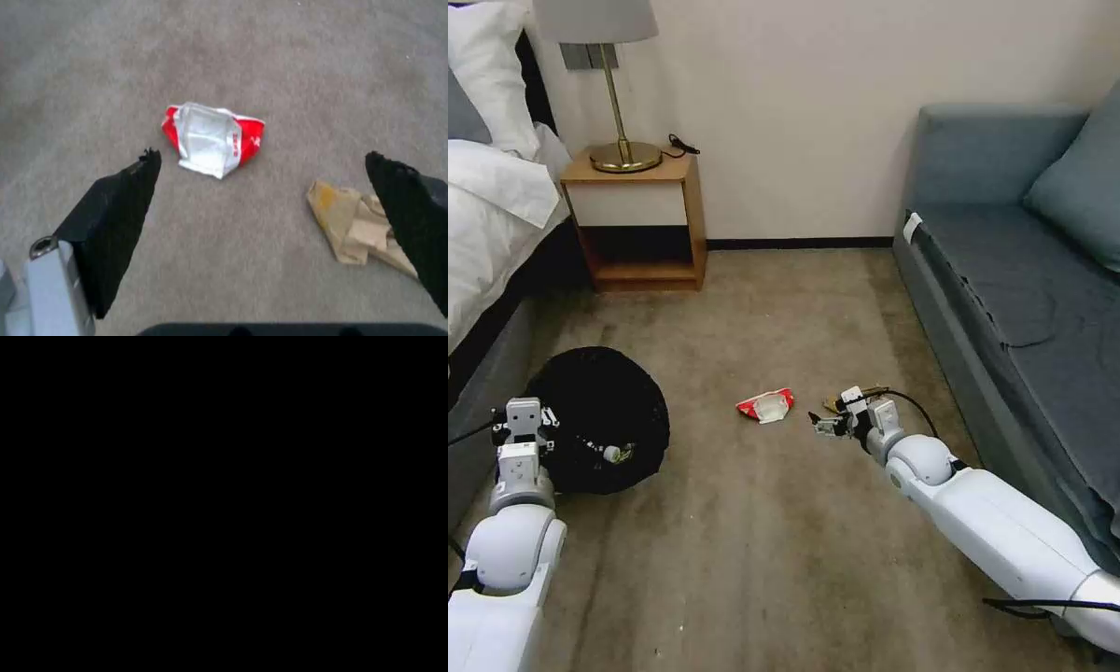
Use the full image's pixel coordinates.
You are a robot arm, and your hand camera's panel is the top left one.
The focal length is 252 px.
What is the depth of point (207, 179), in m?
0.369
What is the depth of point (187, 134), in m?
0.361
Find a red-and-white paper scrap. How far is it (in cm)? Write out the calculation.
Pixel: (213, 138)
Edge pixels: (162, 125), (255, 154)
Size in the image = √((255 - 162)² + (154 - 125)²) = 97 px
True size ≈ 14.1 cm
Depth = focal length × true size / size in the image = 252 × 14.1 / 97 = 36.6 cm
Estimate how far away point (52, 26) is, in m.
0.501
